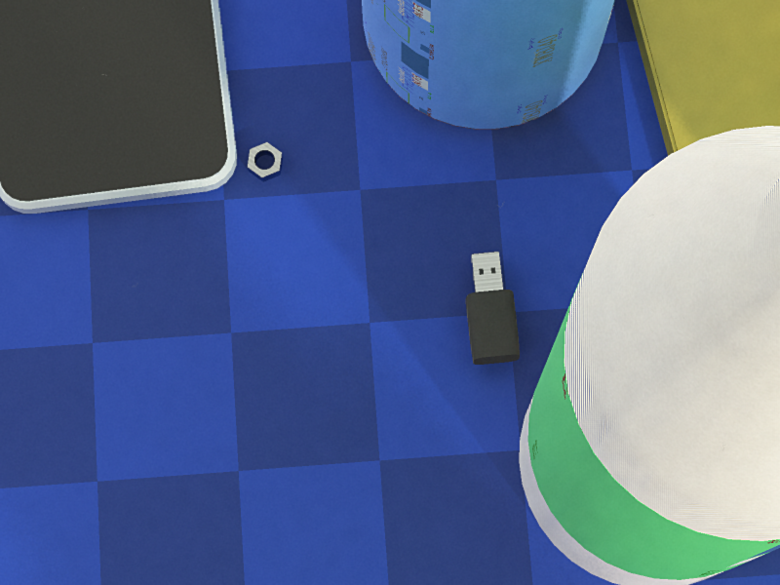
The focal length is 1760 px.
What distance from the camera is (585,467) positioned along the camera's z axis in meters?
0.378

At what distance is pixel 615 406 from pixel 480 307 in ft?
0.617

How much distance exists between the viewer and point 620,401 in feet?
1.049

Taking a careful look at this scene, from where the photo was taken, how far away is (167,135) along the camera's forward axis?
52.5cm

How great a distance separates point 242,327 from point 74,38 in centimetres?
10.2

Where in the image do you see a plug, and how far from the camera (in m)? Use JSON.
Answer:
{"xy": [491, 313], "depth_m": 0.508}

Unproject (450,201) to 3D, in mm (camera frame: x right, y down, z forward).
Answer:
(18, -27, 528)

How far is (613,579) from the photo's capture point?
0.493 metres

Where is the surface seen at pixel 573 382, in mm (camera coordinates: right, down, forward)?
(37, 18, 351)

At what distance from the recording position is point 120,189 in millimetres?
521

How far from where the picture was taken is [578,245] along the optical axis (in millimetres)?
524

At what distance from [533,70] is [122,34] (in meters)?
0.131

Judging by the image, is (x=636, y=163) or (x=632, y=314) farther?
(x=636, y=163)

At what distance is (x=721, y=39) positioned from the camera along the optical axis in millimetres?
528

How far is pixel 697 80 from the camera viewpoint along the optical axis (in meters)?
0.525

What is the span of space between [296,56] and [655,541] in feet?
0.703

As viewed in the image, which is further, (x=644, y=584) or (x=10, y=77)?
(x=10, y=77)

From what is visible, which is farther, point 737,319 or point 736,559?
point 736,559
